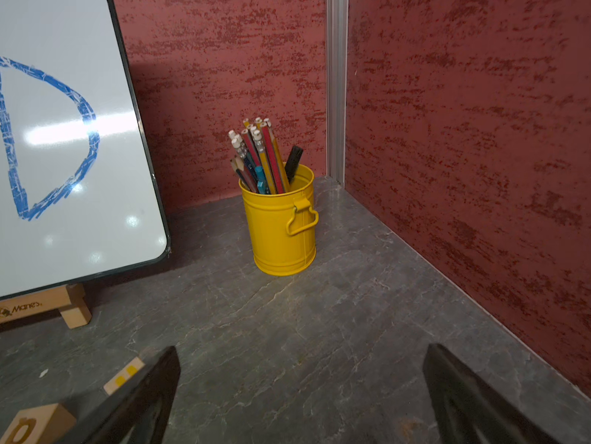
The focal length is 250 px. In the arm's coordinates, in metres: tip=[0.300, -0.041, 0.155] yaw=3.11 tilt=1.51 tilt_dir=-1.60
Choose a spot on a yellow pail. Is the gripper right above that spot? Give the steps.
Yellow pail: at (281, 216)
Going straight down, the gripper lands: below the image
Error right in the image ≈ -0.026 m
Error up in the image ≈ 0.194 m
Image right, in the arm's axes = (cos(yaw), sin(yaw)) = (cos(3.11), sin(3.11)) = (-1.000, 0.032)
Image up, in the arm's axes = (-sin(yaw), cos(yaw)) = (-0.032, -1.000)
Move = error right × image right + error up × image up = -0.026 × (-1.000, 0.032) + 0.194 × (-0.032, -1.000) = (0.020, -0.195) m
Target = tip + move = (0.300, -0.041) + (0.020, -0.195) = (0.320, -0.236) m
Length of the move = √(0.020² + (-0.195)²) = 0.196 m
Lined up (within 0.02 m)? 0.196 ≥ 0.02, so no
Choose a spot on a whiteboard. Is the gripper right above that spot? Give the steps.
Whiteboard: at (55, 215)
Going straight down, the gripper lands: below the image
Error right in the image ≈ -0.268 m
Error up in the image ≈ 0.178 m
Image right, in the arm's axes = (cos(yaw), sin(yaw)) = (cos(3.11), sin(3.11)) = (-1.000, 0.032)
Image up, in the arm's axes = (-sin(yaw), cos(yaw)) = (-0.032, -1.000)
Move = error right × image right + error up × image up = -0.268 × (-1.000, 0.032) + 0.178 × (-0.032, -1.000) = (0.262, -0.187) m
Target = tip + move = (0.300, -0.041) + (0.262, -0.187) = (0.562, -0.228) m
Length of the move = √(0.262² + (-0.187)²) = 0.322 m
Lined up (within 0.02 m)? 0.322 ≥ 0.02, so no
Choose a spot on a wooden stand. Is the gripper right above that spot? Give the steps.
Wooden stand: at (63, 297)
Going straight down, the gripper lands: below the image
Error right in the image ≈ -0.256 m
Error up in the image ≈ 0.129 m
Image right, in the arm's axes = (cos(yaw), sin(yaw)) = (cos(3.11), sin(3.11)) = (-1.000, 0.032)
Image up, in the arm's axes = (-sin(yaw), cos(yaw)) = (-0.032, -1.000)
Move = error right × image right + error up × image up = -0.256 × (-1.000, 0.032) + 0.129 × (-0.032, -1.000) = (0.252, -0.137) m
Target = tip + move = (0.300, -0.041) + (0.252, -0.137) = (0.552, -0.178) m
Length of the move = √(0.252² + (-0.137)²) = 0.287 m
Lined up (within 0.02 m)? 0.287 ≥ 0.02, so no
